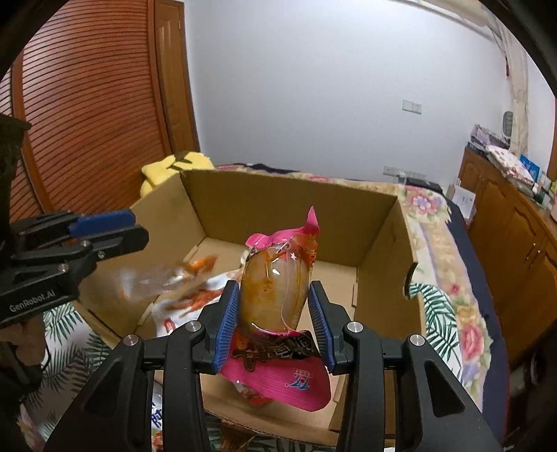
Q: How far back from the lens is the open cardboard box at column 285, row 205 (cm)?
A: Around 27.5cm.
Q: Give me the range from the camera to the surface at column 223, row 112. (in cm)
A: Around 176.7cm.
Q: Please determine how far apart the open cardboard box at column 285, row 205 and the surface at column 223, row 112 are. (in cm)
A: Around 190.3cm.
